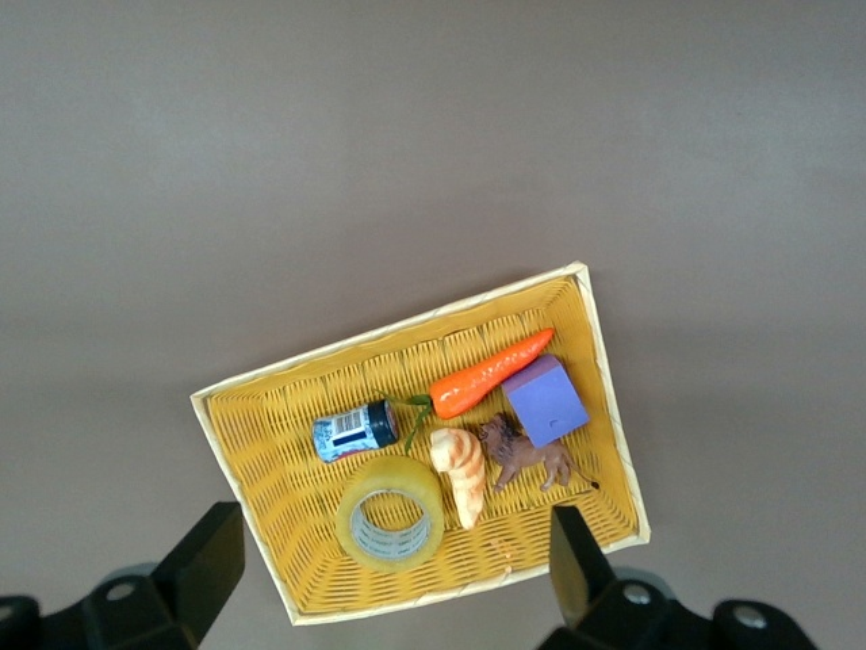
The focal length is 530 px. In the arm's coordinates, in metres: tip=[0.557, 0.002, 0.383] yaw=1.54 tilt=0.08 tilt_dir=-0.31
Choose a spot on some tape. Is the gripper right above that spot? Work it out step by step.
Tape: pixel (389, 551)
Where the gripper would land: (428, 325)
Gap right in the picture: about -0.046 m
Gap up in the picture: about -0.248 m
Picture right, in the arm's axes = (cos(yaw), sin(yaw)) = (cos(1.54), sin(1.54)) = (0.031, 1.000)
Picture up, in the arm's axes = (-sin(yaw), cos(yaw)) = (-1.000, 0.031)
Move = gap right * picture right + gap up * picture up = -0.046 * (0.031, 1.000) + (-0.248) * (-1.000, 0.031) = (0.247, -0.054) m
New position = tip + move = (0.557, 0.002) + (0.247, -0.054) = (0.804, -0.052) m
Distance to move = sqrt(0.247^2 + (-0.054)^2) = 0.253 m
Lined up (within 0.02 m)? 0.253 >= 0.02, so no
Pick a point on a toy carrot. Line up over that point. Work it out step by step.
Toy carrot: pixel (458, 392)
Where the gripper would land: (428, 325)
Gap right in the picture: about 0.028 m
Gap up in the picture: about -0.071 m
Picture right, in the arm's axes = (cos(yaw), sin(yaw)) = (cos(1.54), sin(1.54)) = (0.031, 1.000)
Picture up, in the arm's axes = (-sin(yaw), cos(yaw)) = (-1.000, 0.031)
Move = gap right * picture right + gap up * picture up = 0.028 * (0.031, 1.000) + (-0.071) * (-1.000, 0.031) = (0.072, 0.026) m
New position = tip + move = (0.557, 0.002) + (0.072, 0.026) = (0.629, 0.028) m
Distance to move = sqrt(0.072^2 + 0.026^2) = 0.077 m
Lined up already (within 0.02 m)? 0.077 >= 0.02, so no
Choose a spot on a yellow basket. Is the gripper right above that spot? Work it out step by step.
Yellow basket: pixel (257, 416)
Where the gripper would land: (428, 325)
Gap right in the picture: about -0.184 m
Gap up in the picture: about -0.105 m
Picture right, in the arm's axes = (cos(yaw), sin(yaw)) = (cos(1.54), sin(1.54)) = (0.031, 1.000)
Picture up, in the arm's axes = (-sin(yaw), cos(yaw)) = (-1.000, 0.031)
Move = gap right * picture right + gap up * picture up = -0.184 * (0.031, 1.000) + (-0.105) * (-1.000, 0.031) = (0.099, -0.187) m
New position = tip + move = (0.557, 0.002) + (0.099, -0.187) = (0.656, -0.185) m
Distance to move = sqrt(0.099^2 + (-0.187)^2) = 0.212 m
Lined up (within 0.02 m)? 0.212 >= 0.02, so no
